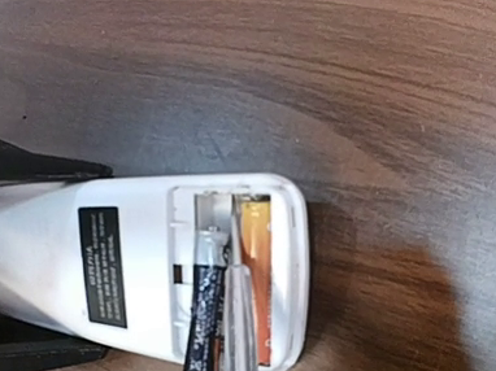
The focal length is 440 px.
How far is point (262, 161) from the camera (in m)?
0.134
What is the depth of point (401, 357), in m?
0.109
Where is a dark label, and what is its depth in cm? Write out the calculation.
Location: (96, 221)
Opposite edges: (98, 208), (106, 323)
Size in pixels = √((106 - 98)² + (323 - 208)²) = 115 px
Real size ≈ 3.5 cm
Depth = focal length × real size / size in pixels = 440 × 3.5 / 115 = 13.4 cm
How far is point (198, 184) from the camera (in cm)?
11.4
